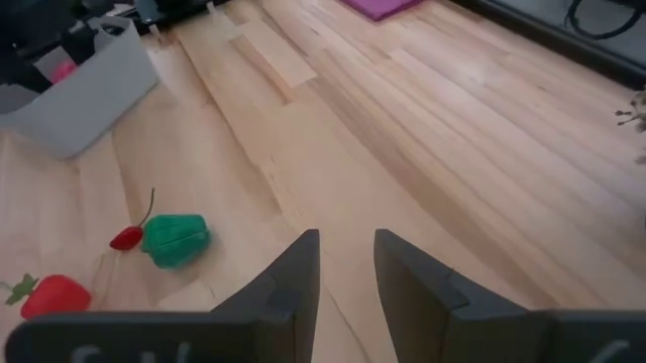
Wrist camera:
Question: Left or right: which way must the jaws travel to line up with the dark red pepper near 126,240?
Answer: Left.

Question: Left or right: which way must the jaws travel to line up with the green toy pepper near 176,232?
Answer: Left.

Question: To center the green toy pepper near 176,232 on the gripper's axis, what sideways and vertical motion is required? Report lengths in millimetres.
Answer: Go 135mm left and 81mm down.

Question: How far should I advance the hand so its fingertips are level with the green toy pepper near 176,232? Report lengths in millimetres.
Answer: Estimated 150mm.

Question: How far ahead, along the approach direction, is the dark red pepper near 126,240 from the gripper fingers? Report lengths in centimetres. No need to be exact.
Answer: Still 18cm.

